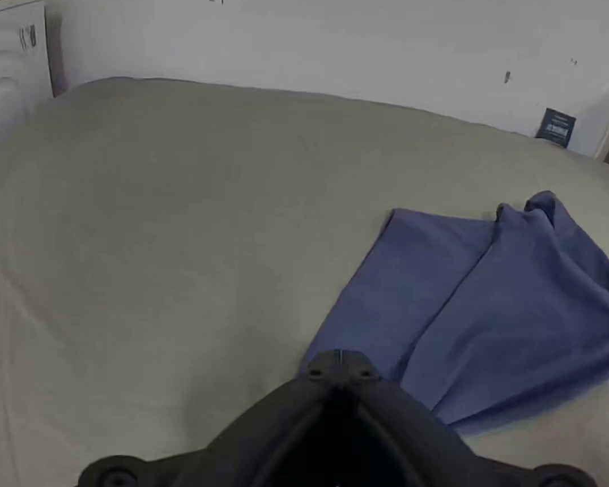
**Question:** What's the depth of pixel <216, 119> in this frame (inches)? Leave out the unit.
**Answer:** 25.7

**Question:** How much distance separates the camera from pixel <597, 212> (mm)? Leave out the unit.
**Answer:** 544

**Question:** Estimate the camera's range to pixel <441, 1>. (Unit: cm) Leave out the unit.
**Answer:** 72.1

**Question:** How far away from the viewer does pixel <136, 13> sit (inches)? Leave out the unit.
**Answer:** 30.6

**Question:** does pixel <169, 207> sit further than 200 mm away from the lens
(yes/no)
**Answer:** Yes.

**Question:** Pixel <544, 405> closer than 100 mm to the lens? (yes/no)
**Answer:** No.

